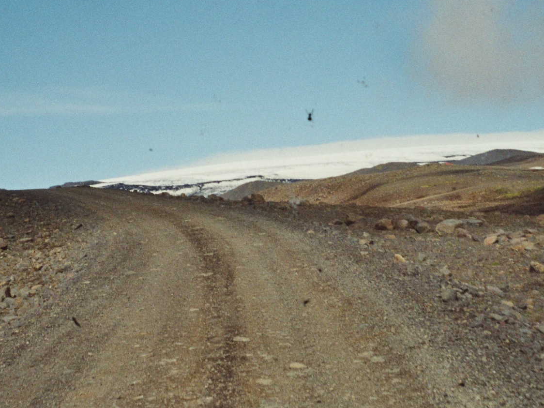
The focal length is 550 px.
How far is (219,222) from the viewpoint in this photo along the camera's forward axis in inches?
694

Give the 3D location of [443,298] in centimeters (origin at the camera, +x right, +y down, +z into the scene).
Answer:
(311, 173, 1035)

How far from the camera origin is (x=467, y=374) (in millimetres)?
7212

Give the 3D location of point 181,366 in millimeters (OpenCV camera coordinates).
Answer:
(-1224, 2179, 7285)

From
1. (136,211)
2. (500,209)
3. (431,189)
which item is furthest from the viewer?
(431,189)

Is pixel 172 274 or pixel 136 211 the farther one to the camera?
pixel 136 211

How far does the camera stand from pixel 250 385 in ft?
21.9

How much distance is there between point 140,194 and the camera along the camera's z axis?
2593 centimetres

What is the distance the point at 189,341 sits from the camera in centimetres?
815

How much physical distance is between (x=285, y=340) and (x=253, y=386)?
155cm

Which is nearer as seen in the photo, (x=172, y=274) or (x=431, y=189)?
(x=172, y=274)

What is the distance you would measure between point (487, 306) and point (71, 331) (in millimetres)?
7220

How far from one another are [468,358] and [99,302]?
21.2 feet

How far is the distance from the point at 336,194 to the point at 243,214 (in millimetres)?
39154

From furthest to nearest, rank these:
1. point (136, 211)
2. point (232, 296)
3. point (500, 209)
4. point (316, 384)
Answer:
point (500, 209), point (136, 211), point (232, 296), point (316, 384)

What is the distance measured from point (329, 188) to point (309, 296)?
5126 centimetres

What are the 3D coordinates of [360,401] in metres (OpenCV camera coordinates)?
(1.00, 2.27, 6.39)

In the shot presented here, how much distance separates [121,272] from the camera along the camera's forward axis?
12.1 metres

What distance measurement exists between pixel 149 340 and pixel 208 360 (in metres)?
1.28

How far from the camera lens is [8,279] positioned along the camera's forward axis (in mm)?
12472

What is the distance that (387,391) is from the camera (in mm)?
6661

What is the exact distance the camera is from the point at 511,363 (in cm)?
764

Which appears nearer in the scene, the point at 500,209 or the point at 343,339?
the point at 343,339
